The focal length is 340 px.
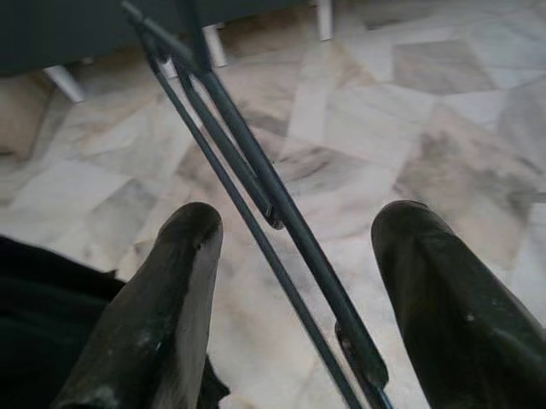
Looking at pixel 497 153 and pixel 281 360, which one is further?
pixel 497 153

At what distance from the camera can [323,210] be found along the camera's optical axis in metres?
0.89

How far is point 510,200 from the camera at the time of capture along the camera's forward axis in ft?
2.72

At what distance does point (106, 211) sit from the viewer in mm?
1010

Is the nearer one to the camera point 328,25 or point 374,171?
point 374,171

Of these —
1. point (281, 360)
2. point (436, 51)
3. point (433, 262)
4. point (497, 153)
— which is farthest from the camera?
point (436, 51)

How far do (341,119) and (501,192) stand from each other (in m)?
0.46

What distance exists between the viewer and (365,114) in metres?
1.01

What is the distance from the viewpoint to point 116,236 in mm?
962

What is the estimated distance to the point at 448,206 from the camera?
84.4 cm

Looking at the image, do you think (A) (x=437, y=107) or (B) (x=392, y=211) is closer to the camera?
(B) (x=392, y=211)

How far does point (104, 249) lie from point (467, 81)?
1151 mm

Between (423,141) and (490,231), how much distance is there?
292 millimetres

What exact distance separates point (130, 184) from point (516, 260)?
1051 mm

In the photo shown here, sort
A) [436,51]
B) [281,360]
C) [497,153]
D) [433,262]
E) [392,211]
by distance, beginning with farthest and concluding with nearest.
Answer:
1. [436,51]
2. [497,153]
3. [281,360]
4. [392,211]
5. [433,262]

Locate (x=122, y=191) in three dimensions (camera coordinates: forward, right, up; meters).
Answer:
(1.042, -0.464, 0.049)

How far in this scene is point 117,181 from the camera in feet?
3.49

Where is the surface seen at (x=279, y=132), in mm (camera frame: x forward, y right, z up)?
(1041, 18, 229)

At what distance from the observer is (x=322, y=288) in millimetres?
106

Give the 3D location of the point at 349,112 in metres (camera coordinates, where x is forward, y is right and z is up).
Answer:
(1.026, 0.230, 0.286)

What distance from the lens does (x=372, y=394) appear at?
0.353 feet

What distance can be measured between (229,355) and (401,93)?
0.88 meters

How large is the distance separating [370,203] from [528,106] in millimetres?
520
